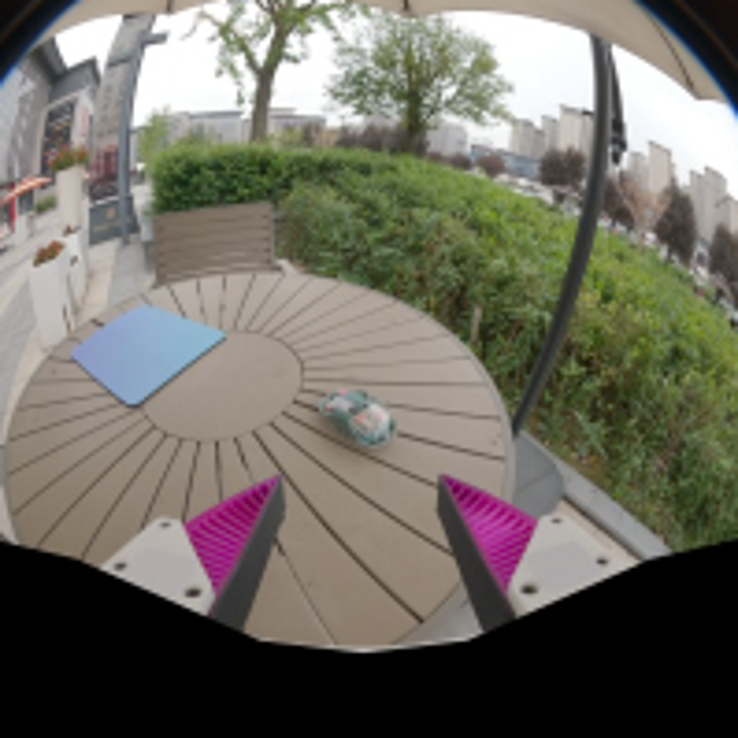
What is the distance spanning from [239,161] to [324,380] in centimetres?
345.9

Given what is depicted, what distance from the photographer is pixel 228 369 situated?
43.6cm

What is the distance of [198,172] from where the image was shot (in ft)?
8.338

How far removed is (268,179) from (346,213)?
145.9 centimetres

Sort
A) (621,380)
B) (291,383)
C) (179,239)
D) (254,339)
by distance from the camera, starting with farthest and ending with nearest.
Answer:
(621,380) > (179,239) > (254,339) > (291,383)

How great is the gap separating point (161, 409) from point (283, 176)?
365.9 centimetres

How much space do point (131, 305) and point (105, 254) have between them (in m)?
4.086

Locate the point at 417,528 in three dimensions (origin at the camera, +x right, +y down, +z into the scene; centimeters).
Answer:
(4.6, 15.2, 28.1)

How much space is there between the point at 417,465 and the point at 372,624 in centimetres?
18.4

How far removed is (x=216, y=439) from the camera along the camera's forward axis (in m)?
0.335

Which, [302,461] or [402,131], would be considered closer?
[302,461]

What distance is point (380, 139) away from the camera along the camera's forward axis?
529.2cm

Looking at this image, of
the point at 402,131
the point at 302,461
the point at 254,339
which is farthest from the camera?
the point at 402,131

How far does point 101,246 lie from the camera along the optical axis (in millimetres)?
3259

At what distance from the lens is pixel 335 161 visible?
131.48 inches

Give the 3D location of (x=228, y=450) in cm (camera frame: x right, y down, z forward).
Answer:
(-15.4, 9.0, 32.5)

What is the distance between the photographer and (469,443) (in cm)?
37.8

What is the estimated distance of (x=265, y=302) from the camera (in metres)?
0.614

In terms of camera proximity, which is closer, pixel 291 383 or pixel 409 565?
pixel 409 565

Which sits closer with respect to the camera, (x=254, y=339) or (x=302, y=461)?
(x=302, y=461)

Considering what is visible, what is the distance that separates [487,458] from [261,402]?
0.941ft

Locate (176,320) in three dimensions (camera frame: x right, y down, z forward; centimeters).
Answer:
(-35.6, -8.7, 51.9)

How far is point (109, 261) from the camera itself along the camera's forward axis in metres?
2.784
